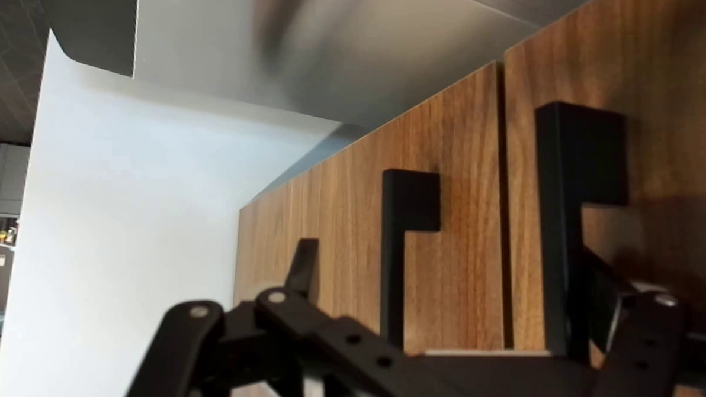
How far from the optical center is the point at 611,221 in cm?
15.4

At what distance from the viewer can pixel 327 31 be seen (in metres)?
0.478

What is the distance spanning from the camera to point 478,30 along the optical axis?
46.6 centimetres

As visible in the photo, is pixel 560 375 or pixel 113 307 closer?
pixel 560 375

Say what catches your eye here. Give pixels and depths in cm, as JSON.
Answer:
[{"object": "white panel", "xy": [135, 197], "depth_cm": 67.9}]

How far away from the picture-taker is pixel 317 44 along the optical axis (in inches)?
19.77

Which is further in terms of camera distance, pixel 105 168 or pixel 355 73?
pixel 105 168

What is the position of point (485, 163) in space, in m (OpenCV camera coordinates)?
(0.065, -0.017, 0.213)

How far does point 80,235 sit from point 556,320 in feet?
2.247

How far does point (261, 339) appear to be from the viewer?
11.1 centimetres

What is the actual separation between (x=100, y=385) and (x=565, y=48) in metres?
0.718

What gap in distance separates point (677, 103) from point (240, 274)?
62.8cm

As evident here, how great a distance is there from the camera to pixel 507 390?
8.5cm

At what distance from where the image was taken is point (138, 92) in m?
0.701

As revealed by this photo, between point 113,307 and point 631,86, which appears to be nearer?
point 631,86

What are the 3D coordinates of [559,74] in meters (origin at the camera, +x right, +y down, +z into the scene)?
(0.085, -0.051, 0.180)

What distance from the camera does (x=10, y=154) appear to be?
4.787m

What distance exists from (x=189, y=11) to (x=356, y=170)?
10.30 inches
